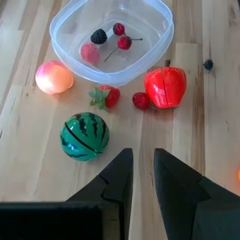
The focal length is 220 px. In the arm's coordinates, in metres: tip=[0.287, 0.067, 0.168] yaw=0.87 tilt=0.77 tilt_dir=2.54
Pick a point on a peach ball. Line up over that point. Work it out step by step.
Peach ball: at (55, 77)
Spot straight below the gripper: (150, 194)
Error right in the picture ≈ -0.129 m
Error up in the picture ≈ 0.157 m
Picture right, in the arm's axes = (cos(yaw), sin(yaw)) = (cos(0.87), sin(0.87)) = (0.645, 0.764)
Picture up, in the arm's axes = (-sin(yaw), cos(yaw)) = (-0.764, 0.645)
Move = error right * picture right + error up * picture up = -0.129 * (0.645, 0.764) + 0.157 * (-0.764, 0.645) = (-0.203, 0.003) m
Target = tip + move = (0.287, 0.067) + (-0.203, 0.003) = (0.084, 0.070) m
Distance to move = sqrt((-0.203)^2 + 0.003^2) = 0.203 m
Lined up before the move (within 0.02 m)? 0.203 >= 0.02, so no
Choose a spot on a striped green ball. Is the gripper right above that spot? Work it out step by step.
Striped green ball: at (84, 136)
Spot straight below the gripper: (150, 194)
Error right in the picture ≈ -0.072 m
Error up in the picture ≈ 0.059 m
Picture right, in the arm's axes = (cos(yaw), sin(yaw)) = (cos(0.87), sin(0.87)) = (0.645, 0.764)
Picture up, in the arm's axes = (-sin(yaw), cos(yaw)) = (-0.764, 0.645)
Move = error right * picture right + error up * picture up = -0.072 * (0.645, 0.764) + 0.059 * (-0.764, 0.645) = (-0.092, -0.017) m
Target = tip + move = (0.287, 0.067) + (-0.092, -0.017) = (0.195, 0.050) m
Distance to move = sqrt((-0.092)^2 + (-0.017)^2) = 0.094 m
Lined up (within 0.02 m)? 0.094 >= 0.02, so no
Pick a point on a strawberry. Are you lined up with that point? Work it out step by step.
Strawberry: at (106, 98)
Spot straight below the gripper: (150, 194)
Error right in the picture ≈ -0.056 m
Error up in the picture ≈ 0.127 m
Picture right, in the arm's axes = (cos(yaw), sin(yaw)) = (cos(0.87), sin(0.87)) = (0.645, 0.764)
Picture up, in the arm's axes = (-sin(yaw), cos(yaw)) = (-0.764, 0.645)
Move = error right * picture right + error up * picture up = -0.056 * (0.645, 0.764) + 0.127 * (-0.764, 0.645) = (-0.133, 0.039) m
Target = tip + move = (0.287, 0.067) + (-0.133, 0.039) = (0.154, 0.106) m
Distance to move = sqrt((-0.133)^2 + 0.039^2) = 0.139 m
Lined up (within 0.02 m)? 0.139 >= 0.02, so no
